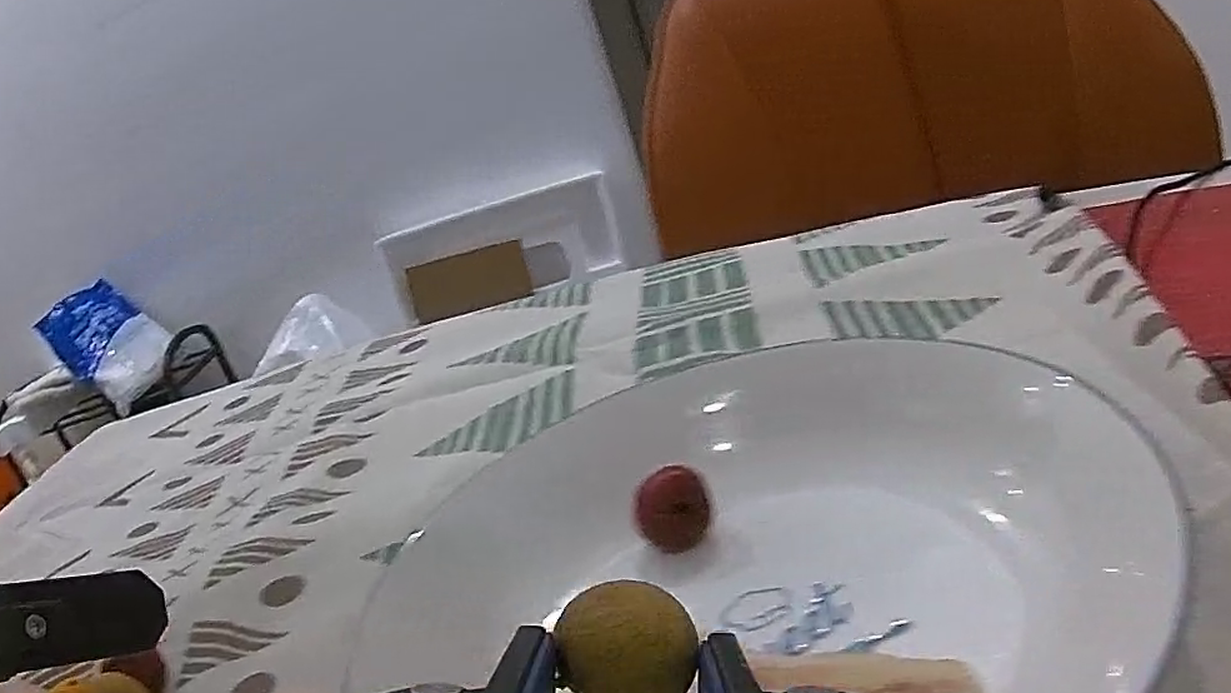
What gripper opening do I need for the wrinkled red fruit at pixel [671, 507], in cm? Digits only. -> 2.4
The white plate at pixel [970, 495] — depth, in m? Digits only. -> 0.254
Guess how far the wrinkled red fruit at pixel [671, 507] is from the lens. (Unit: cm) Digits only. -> 28.1
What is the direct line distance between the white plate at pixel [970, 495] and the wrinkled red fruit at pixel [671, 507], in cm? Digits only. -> 8.9
